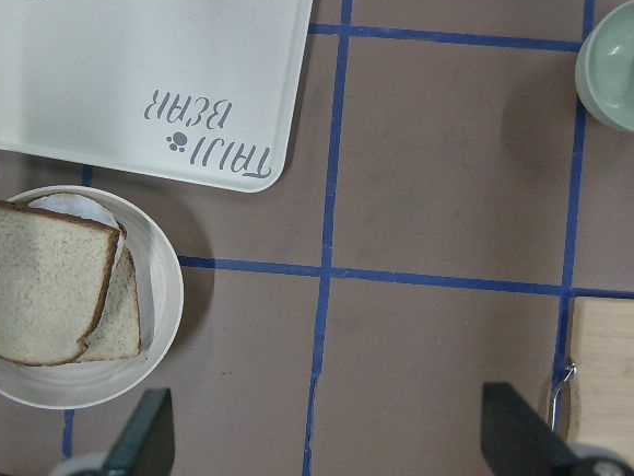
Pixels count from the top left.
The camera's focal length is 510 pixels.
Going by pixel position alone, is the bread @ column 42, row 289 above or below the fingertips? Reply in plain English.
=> In the picture, the bread @ column 42, row 289 is above the fingertips.
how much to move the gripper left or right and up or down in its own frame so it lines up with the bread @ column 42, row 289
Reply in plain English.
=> The sideways and vertical offset from the gripper's axis to the bread @ column 42, row 289 is 22.9cm to the left and 3.5cm down.
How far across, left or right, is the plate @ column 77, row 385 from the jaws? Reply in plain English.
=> Maybe 21.7cm to the left.
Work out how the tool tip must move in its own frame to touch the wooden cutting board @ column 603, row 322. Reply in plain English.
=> It's 29.2cm to the right, 7.6cm down and 31.7cm forward.
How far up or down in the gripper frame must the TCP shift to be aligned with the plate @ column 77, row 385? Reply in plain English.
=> The up/down move of the end effector in its own frame that lines it up with the plate @ column 77, row 385 is 14.0cm down.
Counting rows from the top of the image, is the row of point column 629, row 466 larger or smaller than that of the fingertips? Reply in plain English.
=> The row number is larger for point column 629, row 466.
